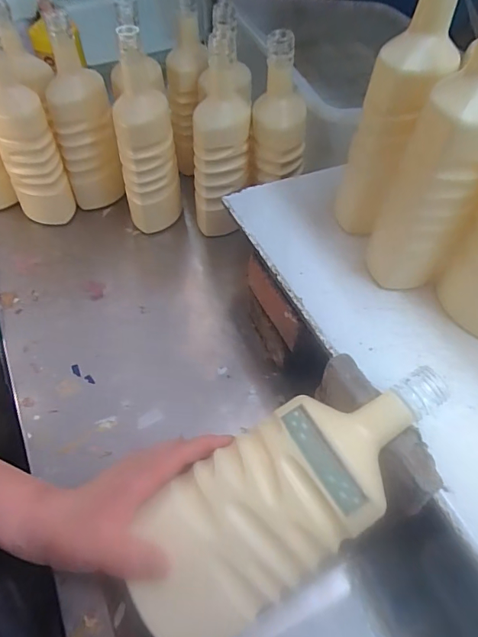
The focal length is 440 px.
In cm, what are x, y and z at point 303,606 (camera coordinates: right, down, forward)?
(5.6, 25.2, 38.6)

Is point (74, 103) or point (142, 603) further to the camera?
point (74, 103)

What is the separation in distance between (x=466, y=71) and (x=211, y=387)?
37.4cm

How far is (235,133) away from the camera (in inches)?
21.05

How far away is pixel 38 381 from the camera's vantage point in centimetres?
49.9

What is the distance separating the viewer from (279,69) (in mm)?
497

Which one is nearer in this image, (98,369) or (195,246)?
(98,369)

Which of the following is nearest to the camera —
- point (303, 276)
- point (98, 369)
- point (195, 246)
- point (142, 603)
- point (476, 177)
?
point (142, 603)

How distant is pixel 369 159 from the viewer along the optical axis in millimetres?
444

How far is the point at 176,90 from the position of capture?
61.2cm

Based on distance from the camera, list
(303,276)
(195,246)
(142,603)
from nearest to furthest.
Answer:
(142,603) < (303,276) < (195,246)

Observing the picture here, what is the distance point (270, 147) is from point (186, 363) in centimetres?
28.1

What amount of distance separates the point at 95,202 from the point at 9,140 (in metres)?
0.14

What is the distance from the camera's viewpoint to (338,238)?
0.49 metres

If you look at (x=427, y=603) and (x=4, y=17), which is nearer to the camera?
(x=427, y=603)

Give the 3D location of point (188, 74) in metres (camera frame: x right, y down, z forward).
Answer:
(-0.067, -0.322, 0.584)

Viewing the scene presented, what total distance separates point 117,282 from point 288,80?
32.6 centimetres

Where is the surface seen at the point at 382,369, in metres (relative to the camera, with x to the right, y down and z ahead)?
(0.126, 0.045, 0.388)

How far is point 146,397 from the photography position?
1.600 feet

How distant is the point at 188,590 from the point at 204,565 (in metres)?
0.02

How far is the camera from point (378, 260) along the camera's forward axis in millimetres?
442

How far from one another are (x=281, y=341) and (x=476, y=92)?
0.29 m

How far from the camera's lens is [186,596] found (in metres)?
0.27
